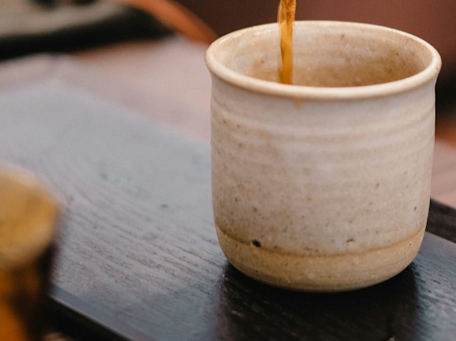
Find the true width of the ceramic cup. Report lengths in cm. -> 6.8 centimetres
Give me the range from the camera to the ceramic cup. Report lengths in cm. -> 64.8 centimetres
